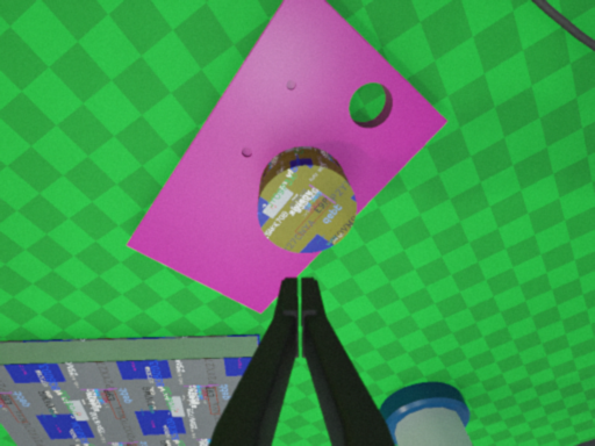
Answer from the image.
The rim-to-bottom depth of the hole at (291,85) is 3 millimeters.
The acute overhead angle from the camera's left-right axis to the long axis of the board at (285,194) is 52°.
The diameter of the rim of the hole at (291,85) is 5 millimeters.
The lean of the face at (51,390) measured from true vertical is 90°.
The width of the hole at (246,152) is 6 millimeters.
